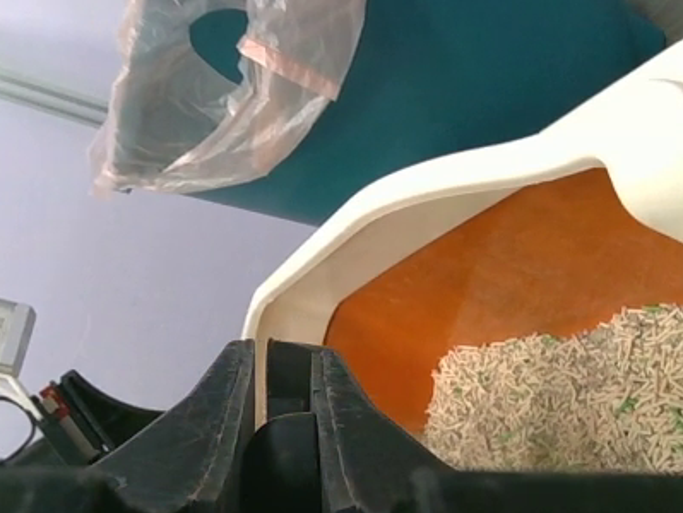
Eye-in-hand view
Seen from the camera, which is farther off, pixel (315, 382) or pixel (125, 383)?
pixel (125, 383)
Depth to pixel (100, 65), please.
85.2 cm
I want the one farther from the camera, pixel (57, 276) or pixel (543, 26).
pixel (57, 276)
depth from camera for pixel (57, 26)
80.0 cm
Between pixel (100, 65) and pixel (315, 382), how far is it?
83.7 cm
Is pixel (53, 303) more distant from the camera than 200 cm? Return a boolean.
false
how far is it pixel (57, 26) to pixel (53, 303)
33.8 cm
